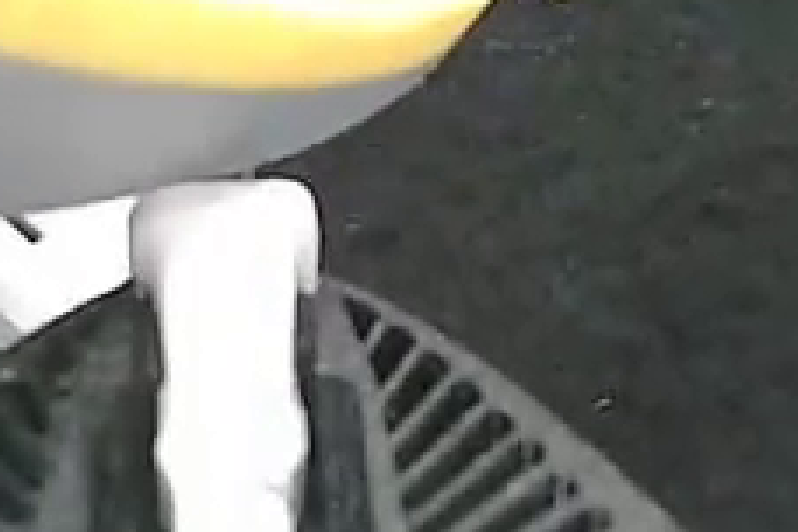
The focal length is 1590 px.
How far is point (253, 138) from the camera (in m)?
0.12
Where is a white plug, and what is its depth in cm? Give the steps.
Location: (222, 250)
Endpoints: (159, 463), (306, 463)
Size in pixels = 306 - 159 = 147 px
Physical size ≈ 1.1 cm
Distance = focal length · physical size / size in pixels = 1590 · 1.1 / 147 = 11.9 cm
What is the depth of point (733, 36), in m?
0.23
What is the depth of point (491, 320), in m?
0.21
